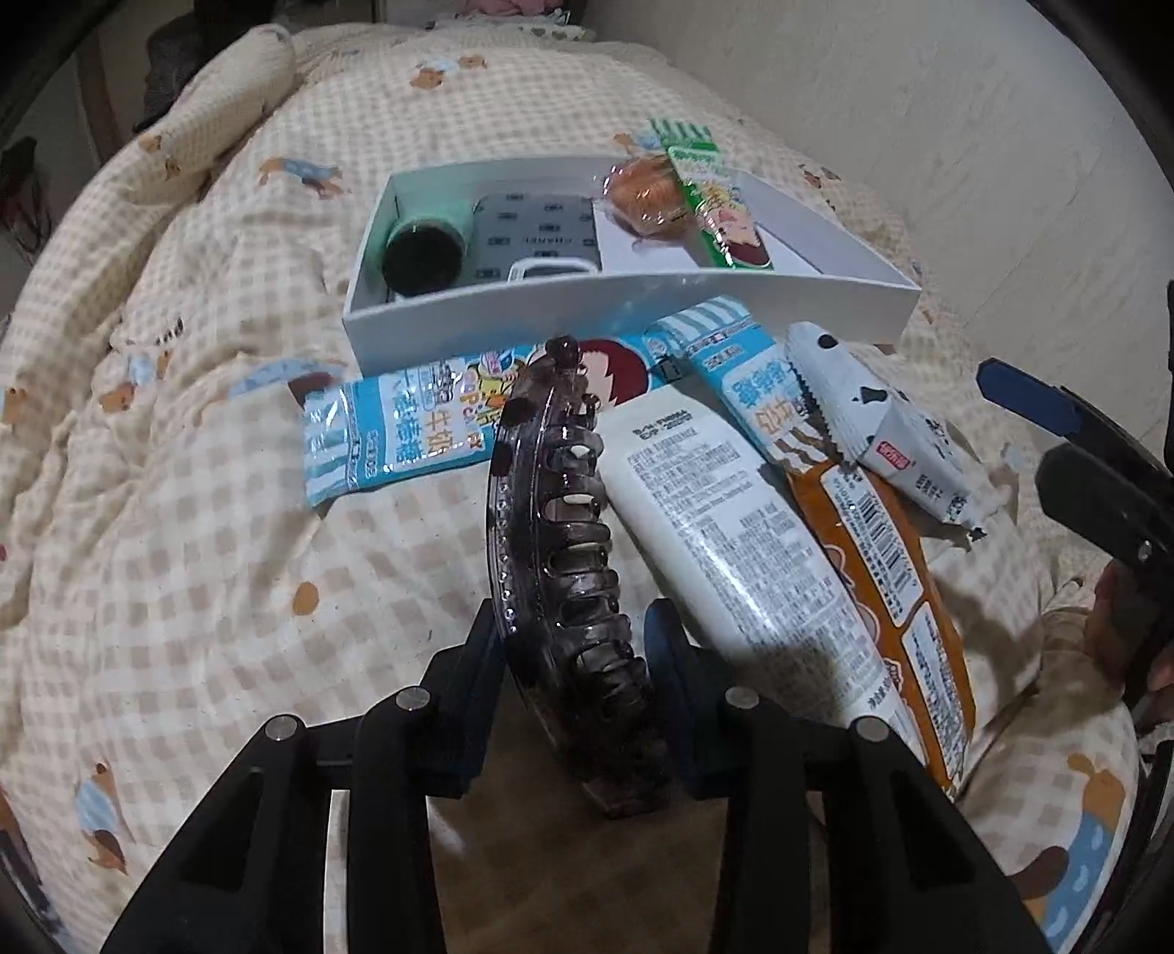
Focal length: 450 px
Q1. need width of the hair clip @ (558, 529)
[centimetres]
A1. 3.0 cm

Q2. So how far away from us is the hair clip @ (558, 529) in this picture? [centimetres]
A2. 10.4 cm

